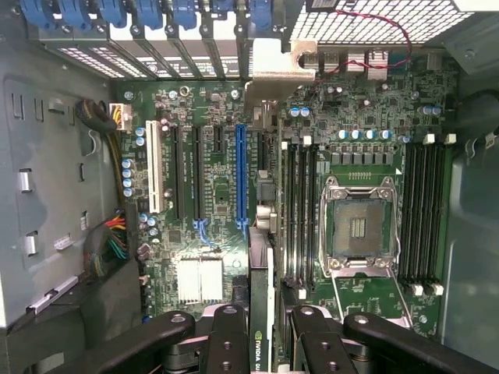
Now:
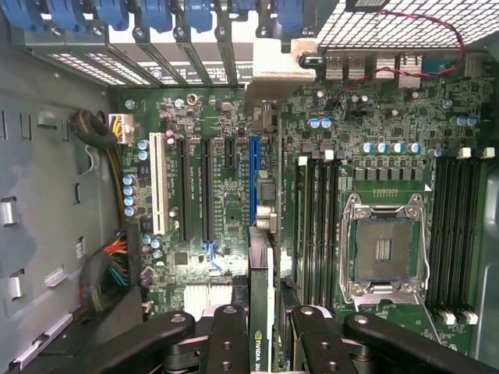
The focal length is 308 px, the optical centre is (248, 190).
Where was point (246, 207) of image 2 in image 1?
[234, 189]
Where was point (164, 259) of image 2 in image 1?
[160, 236]
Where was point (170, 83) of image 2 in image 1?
[165, 76]
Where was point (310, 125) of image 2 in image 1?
[291, 114]
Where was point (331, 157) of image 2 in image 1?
[309, 142]
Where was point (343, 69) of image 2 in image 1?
[319, 63]
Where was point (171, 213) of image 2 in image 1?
[166, 194]
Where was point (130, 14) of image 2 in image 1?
[128, 14]
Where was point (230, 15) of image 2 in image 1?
[212, 15]
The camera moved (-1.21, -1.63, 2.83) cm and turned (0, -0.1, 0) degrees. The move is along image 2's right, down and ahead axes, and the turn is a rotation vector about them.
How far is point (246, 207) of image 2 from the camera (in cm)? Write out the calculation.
In image 1: (234, 189)
Lens distortion: small
Without the rotation = (234, 189) rotated by (0, 0.1, 0) degrees = (235, 189)
Shift in y = 189 - 207 = -18 px
Pixels from centre = 189 - 190 = -1 px
Depth = (focal length * move down - pixels from centre * move ahead) / shift = (308 * (-1.63) - (-1) * 2.83) / (-18) = (-502.04 - (-2.83)) / (-18) = -499.21 / (-18) = 27.7 cm
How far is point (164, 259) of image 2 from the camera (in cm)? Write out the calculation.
In image 1: (160, 236)
Lens distortion: small
Without the rotation = (160, 236) rotated by (0, 0.1, 0) degrees = (161, 236)
Shift in y = 236 - 259 = -23 px
Pixels from centre = 236 - 190 = 46 px
Depth = (focal length * move down - pixels from centre * move ahead) / shift = (308 * (-1.63) - 46 * 2.83) / (-23) = (-502.04 - 130.18) / (-23) = -632.22 / (-23) = 27.5 cm
